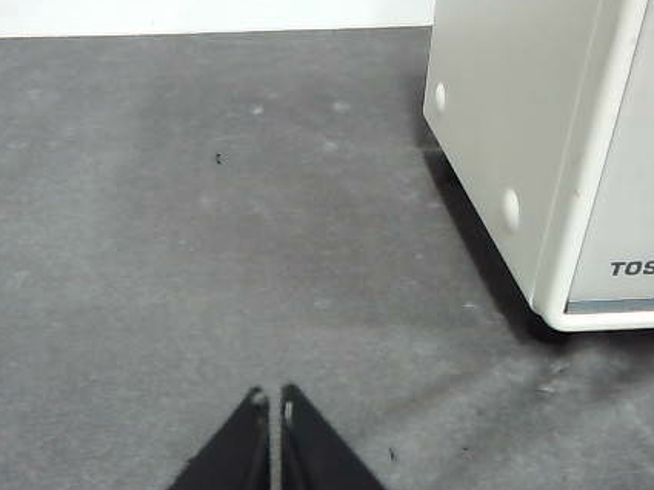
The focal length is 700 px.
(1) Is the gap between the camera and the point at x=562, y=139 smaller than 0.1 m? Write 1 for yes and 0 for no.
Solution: 0
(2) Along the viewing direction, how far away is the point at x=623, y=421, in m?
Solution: It's 0.280 m away.
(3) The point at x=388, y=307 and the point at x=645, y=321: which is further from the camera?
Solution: The point at x=388, y=307 is further.
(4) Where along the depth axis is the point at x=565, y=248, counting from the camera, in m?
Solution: 0.264 m.
